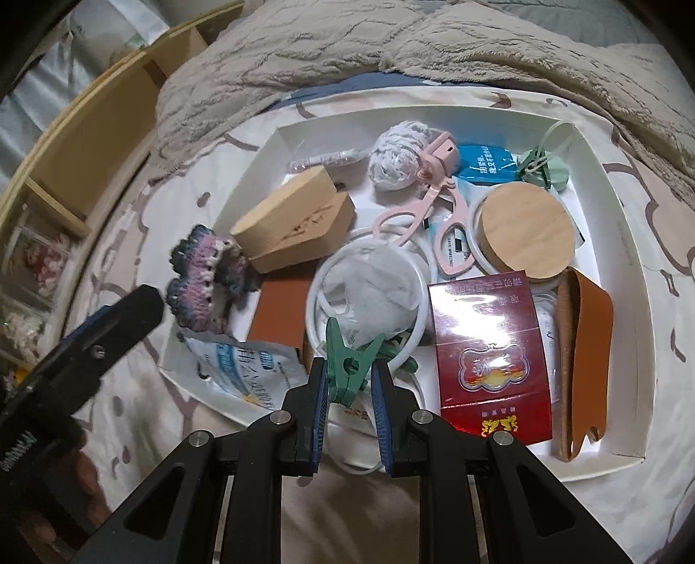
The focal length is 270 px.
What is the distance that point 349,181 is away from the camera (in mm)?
228

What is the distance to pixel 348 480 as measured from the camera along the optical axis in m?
0.14

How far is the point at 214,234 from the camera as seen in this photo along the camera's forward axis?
199 mm

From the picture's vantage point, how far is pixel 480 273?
5.95 inches

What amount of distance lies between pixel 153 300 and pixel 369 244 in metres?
0.11

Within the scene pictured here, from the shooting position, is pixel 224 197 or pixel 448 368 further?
pixel 224 197

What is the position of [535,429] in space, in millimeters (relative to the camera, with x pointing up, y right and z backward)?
(-60, 85, -90)

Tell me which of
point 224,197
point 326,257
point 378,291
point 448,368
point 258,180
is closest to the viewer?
point 448,368

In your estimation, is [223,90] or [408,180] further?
[223,90]

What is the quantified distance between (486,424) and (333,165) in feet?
0.69

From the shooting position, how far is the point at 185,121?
0.33 metres

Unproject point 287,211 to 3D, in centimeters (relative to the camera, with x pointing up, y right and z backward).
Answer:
(6.1, -4.4, -17.8)

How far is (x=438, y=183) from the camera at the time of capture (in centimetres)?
17.5

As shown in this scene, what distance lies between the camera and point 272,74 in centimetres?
33.6

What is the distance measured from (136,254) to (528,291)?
425 millimetres

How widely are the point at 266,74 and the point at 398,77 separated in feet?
0.77

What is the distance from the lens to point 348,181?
0.747ft

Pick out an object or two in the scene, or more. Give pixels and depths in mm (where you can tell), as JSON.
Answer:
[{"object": "green clothespin", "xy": [350, 362], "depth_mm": 122}, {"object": "red cigarette pack", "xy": [488, 347], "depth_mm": 112}, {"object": "wooden block", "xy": [301, 229], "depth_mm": 178}, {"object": "white tray", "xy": [625, 243]}]
